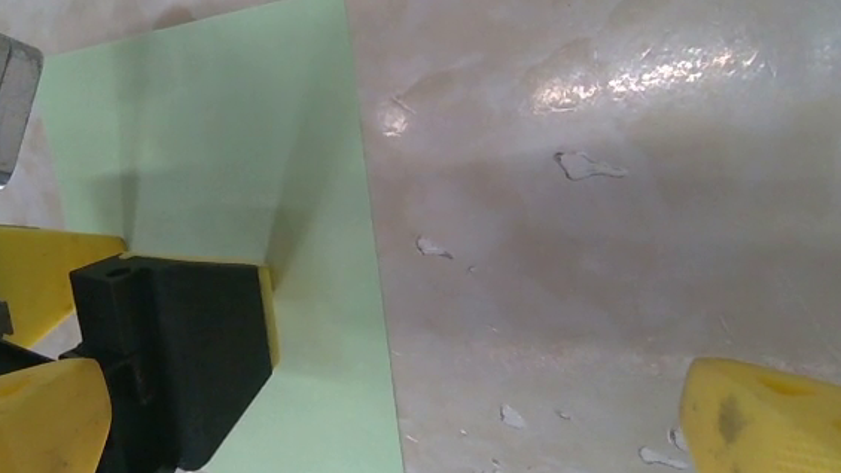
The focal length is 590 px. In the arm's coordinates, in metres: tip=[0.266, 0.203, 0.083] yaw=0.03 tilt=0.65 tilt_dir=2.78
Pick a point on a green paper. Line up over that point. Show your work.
Green paper: pixel (204, 137)
Where the gripper would land: (557, 252)
Offset right in the image ≈ -0.137 m
Offset up in the image ≈ 0.018 m
Image right, in the arm's axes = (cos(yaw), sin(yaw)) = (cos(0.03), sin(0.03)) = (1.000, 0.030)
Image up, in the arm's axes = (-sin(yaw), cos(yaw)) = (-0.030, 1.000)
Move = offset right × image right + offset up × image up = -0.137 × (1.000, 0.030) + 0.018 × (-0.030, 1.000) = (-0.138, 0.014) m
Target = tip + move = (0.266, 0.203) + (-0.138, 0.014) = (0.128, 0.217) m
Length of the move = √((-0.138)² + 0.014²) = 0.139 m
Already lined up (within 0.02 m)? 0.139 ≥ 0.02, so no
